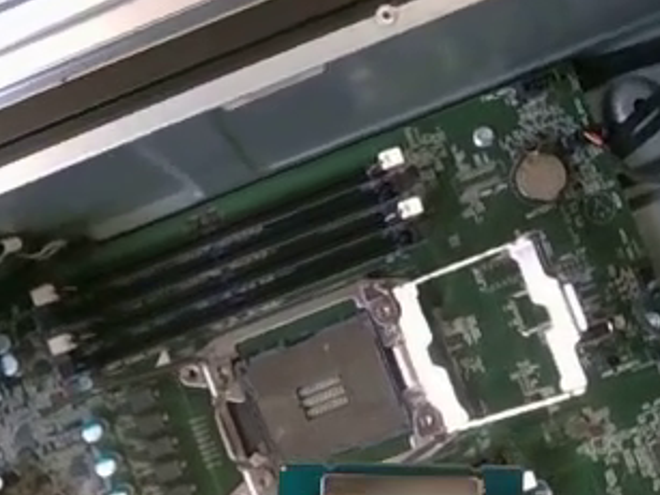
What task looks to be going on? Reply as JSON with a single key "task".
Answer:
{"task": "installing or removing a CPU at the motherboard socket"}
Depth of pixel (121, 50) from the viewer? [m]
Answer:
0.379
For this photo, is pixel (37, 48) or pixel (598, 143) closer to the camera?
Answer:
pixel (598, 143)
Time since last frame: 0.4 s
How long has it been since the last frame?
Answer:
It has been 0.4 s since the last frame.
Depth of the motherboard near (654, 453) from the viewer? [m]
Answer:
0.335
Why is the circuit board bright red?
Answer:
It isn't red, the board is green.
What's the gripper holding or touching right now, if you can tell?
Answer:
Can't tell, no jaws in view
